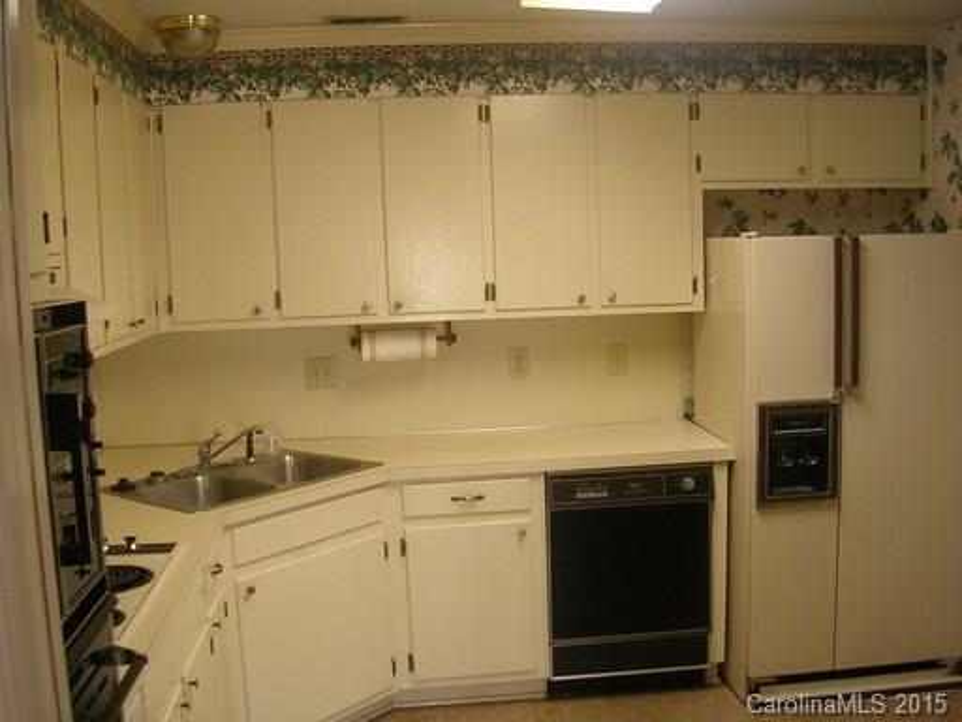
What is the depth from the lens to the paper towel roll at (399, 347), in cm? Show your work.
Opposite edges: (360, 347), (438, 343)
Physical size across the view ≈ 29.5 cm
Size in the image = sqrt((438 - 360)^2 + (347 - 343)^2) = 78 px
Focal length ≈ 1050 px
Depth = focal length * physical size / size in the image = 1050 * 29.5 / 78 = 397.1 cm
